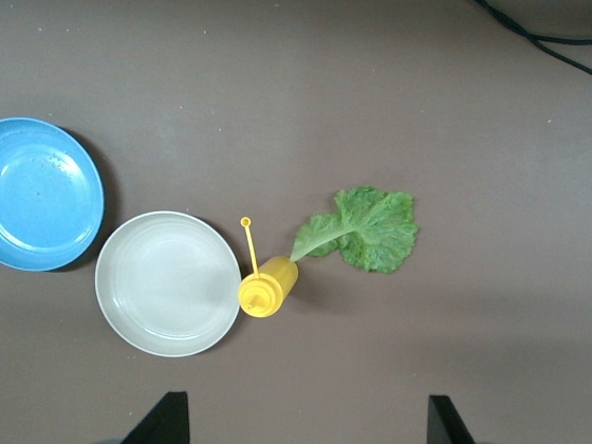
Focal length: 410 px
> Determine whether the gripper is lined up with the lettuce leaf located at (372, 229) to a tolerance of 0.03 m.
no
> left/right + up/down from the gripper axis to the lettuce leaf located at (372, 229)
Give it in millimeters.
59 right, 50 up
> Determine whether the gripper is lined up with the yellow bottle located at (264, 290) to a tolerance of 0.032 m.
no
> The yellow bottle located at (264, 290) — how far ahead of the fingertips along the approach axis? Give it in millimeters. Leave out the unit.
252
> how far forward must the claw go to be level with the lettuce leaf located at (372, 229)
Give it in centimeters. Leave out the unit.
37.9
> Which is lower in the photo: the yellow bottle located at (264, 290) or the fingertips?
the fingertips
